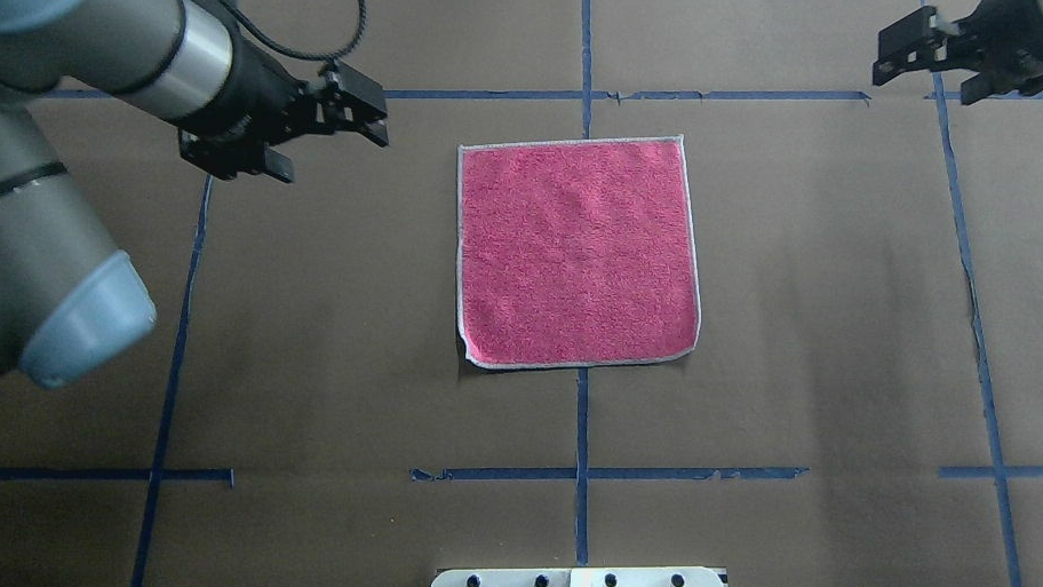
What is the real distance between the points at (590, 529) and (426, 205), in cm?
36.4
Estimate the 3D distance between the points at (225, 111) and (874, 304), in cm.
62.5
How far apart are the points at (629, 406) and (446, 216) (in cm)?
27.3
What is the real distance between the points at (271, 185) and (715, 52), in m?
0.513
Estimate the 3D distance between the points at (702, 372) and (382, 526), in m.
0.333
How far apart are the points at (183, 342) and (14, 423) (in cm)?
16.5
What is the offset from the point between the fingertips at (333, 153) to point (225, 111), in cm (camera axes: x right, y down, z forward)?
-1.7, -2.0, -15.9
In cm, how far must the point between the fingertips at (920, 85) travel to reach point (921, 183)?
17.4
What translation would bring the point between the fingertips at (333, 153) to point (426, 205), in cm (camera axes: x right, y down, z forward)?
4.2, 4.7, 16.9
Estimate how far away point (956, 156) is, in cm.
87.1
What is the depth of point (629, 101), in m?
0.894
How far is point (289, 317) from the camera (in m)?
0.804
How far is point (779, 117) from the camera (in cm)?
89.1
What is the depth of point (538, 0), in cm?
93.9
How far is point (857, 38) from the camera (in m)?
0.930
